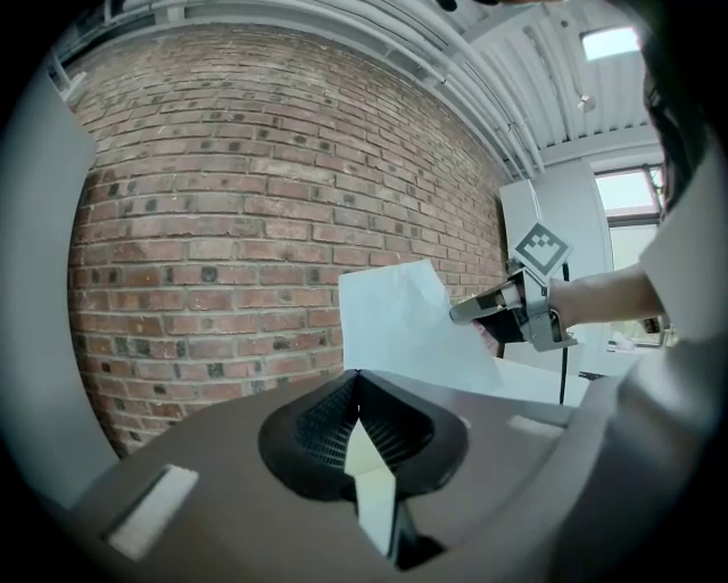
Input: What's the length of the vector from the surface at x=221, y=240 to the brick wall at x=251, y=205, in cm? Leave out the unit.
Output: 12
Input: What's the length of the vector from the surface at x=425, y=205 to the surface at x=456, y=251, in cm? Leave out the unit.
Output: 29
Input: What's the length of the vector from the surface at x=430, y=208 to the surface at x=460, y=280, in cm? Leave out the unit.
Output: 39
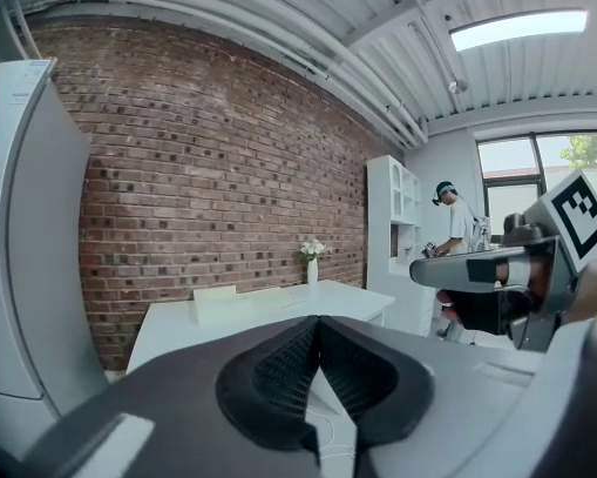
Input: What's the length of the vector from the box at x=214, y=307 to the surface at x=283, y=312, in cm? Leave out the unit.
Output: 32
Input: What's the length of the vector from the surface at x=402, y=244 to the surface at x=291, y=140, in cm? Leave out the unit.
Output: 182
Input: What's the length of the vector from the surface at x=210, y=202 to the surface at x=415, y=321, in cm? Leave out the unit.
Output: 186
